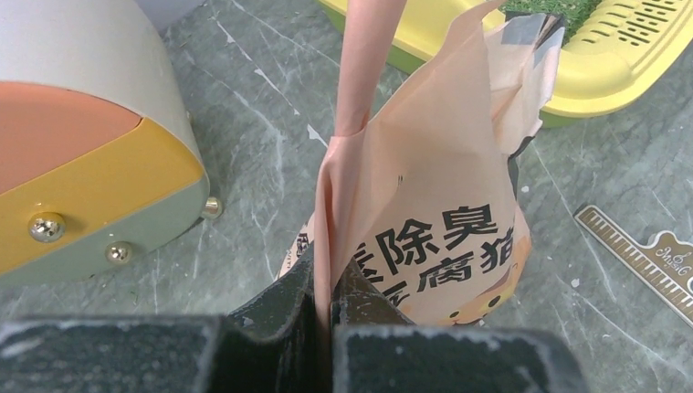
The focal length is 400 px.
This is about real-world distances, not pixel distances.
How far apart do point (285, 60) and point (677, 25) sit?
1.271 feet

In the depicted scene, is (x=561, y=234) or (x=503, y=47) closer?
(x=503, y=47)

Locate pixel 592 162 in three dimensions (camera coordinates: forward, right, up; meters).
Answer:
(0.377, 0.237, 0.033)

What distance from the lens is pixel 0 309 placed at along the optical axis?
0.428 metres

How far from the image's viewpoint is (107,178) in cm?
28.7

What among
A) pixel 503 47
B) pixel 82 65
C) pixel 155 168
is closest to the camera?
pixel 503 47

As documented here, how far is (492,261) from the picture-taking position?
180 mm

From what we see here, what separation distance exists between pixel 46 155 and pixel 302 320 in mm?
254

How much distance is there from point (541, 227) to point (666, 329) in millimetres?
122

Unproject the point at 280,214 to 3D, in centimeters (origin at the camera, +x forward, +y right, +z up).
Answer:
(41.4, -6.9, -1.9)

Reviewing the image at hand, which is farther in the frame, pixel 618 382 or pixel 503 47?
pixel 618 382

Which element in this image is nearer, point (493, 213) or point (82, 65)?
point (493, 213)

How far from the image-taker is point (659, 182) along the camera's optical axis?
35.9cm

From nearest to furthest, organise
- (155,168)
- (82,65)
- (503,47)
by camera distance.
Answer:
(503,47) < (82,65) < (155,168)

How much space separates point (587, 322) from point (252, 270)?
307mm

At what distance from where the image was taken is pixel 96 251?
1.178 ft

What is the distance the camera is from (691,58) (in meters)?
0.400

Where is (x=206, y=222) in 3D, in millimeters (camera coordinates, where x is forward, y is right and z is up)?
(425, -151, -28)

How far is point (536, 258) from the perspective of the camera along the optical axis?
35.3cm

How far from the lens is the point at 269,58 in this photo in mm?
497

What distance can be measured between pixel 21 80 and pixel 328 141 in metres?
0.272

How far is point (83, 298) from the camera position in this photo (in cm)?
41.6

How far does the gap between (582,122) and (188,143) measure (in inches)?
14.73
